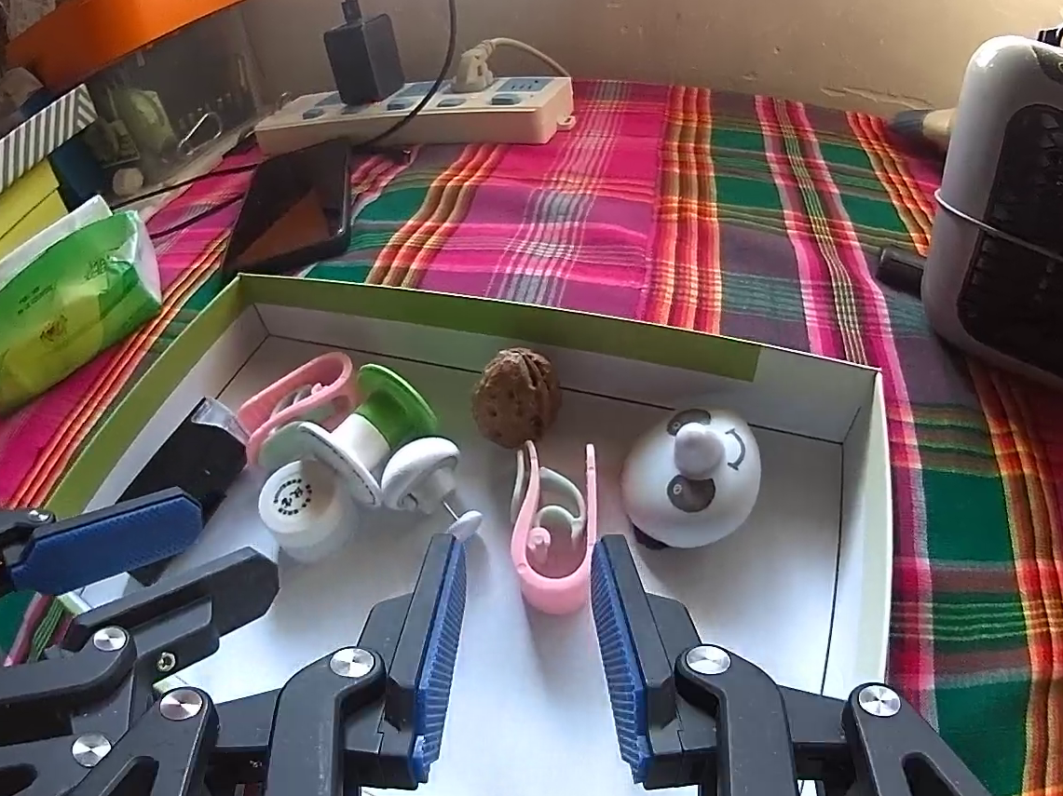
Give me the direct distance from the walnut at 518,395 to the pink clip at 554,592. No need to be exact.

58mm

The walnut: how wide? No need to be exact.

25mm

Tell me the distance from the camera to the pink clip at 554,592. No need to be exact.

136mm

